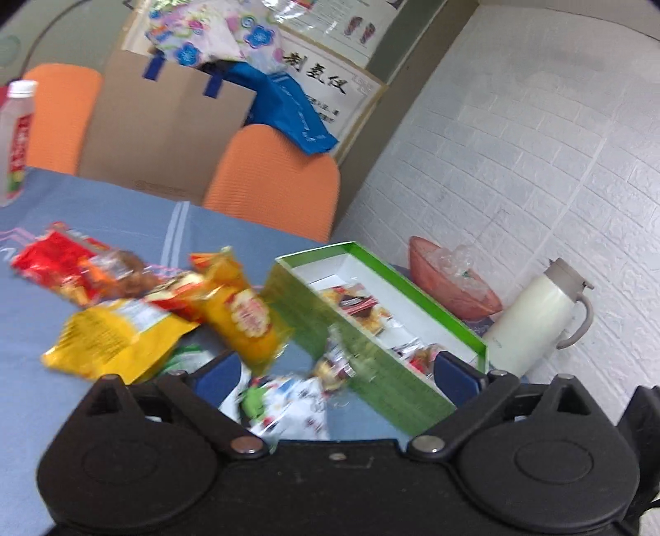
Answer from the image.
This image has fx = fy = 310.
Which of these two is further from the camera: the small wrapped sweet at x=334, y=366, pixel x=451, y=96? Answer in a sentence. My answer is pixel x=451, y=96.
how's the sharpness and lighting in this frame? The lighting is fairly even, but the image is soft and a bit blurry.
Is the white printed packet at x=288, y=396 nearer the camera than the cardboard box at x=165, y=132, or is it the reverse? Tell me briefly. Looks like the white printed packet.
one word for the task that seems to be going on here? Packing
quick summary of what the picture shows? A black gripper is over a blue-covered table with snack packets, an open green box, a pitcher and a reddish basket, with orange chairs behind.
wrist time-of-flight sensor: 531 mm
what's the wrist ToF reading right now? 531 mm
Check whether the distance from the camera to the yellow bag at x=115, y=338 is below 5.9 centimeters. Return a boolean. false
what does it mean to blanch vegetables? Boil briefly, then chill in ice water
